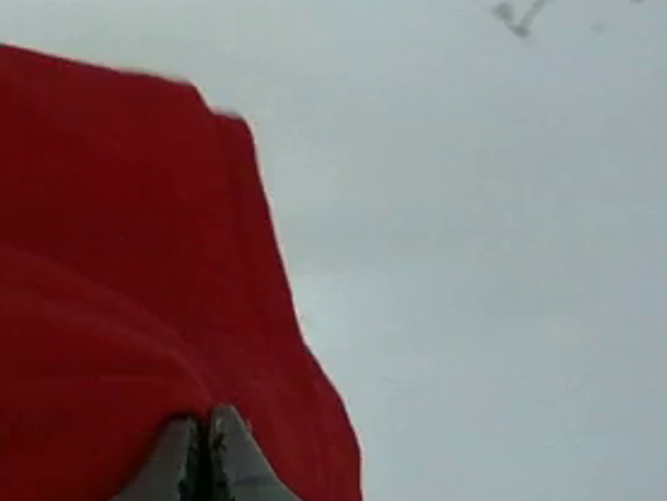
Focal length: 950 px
[request] Check whether the distance from the camera to the point at (613, 334) exceeds 100 cm. Answer in JSON.
[reply] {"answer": false}
[request] Estimate the distance between the camera and the point at (169, 37). Answer in cm. Answer in JSON.
[reply] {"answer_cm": 49.1}
[request] Let me know the depth of the point at (349, 44). Answer in cm. Answer in JSON.
[reply] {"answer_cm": 51.2}
[request] Give me the depth of the point at (572, 192). Answer in cm. Answer in JSON.
[reply] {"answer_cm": 52.1}
